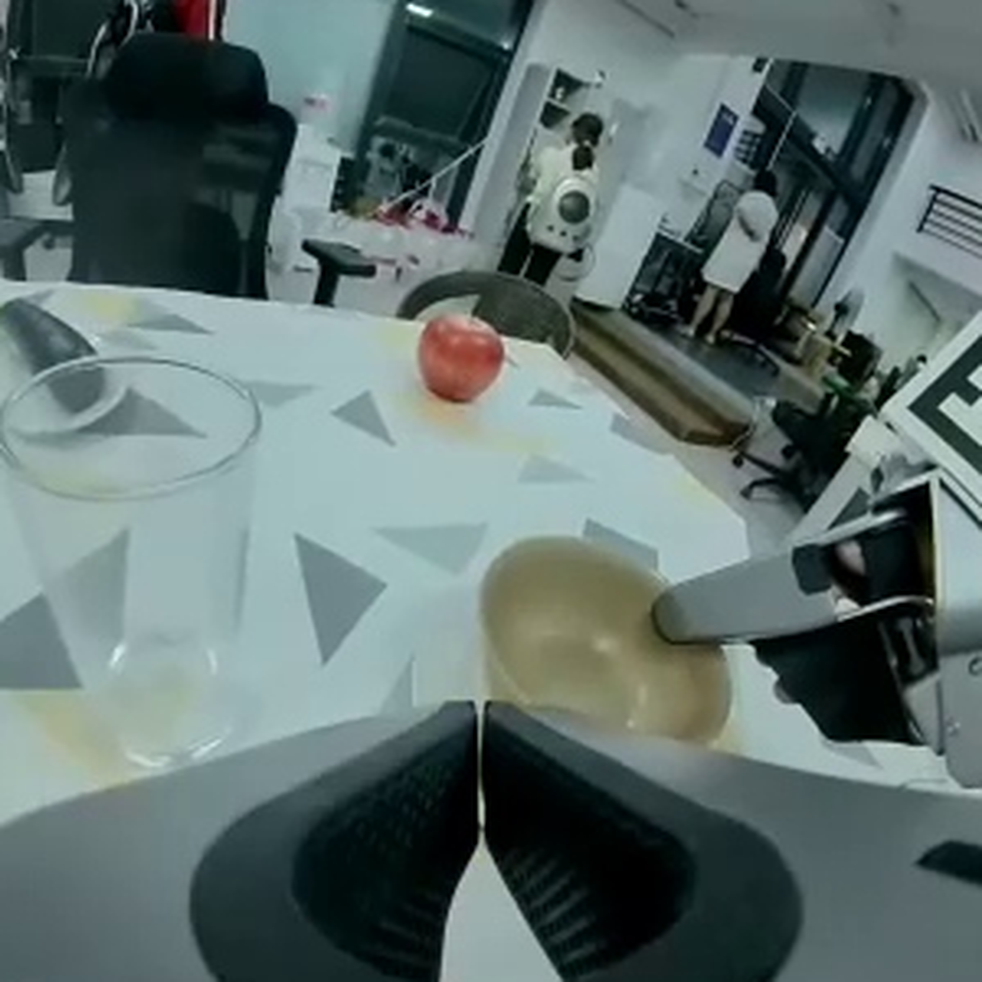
The camera's distance to the apple near (x=459, y=358) comes out to 42.1cm.
The camera's distance to the bowl near (x=581, y=626) comes out to 22.2cm.
In the real scene, the bowl near (x=581, y=626) and the apple near (x=459, y=358) are separated by 26.6cm, point to point.
To fit around the apple near (x=459, y=358), the fingers should spread 7.5cm.
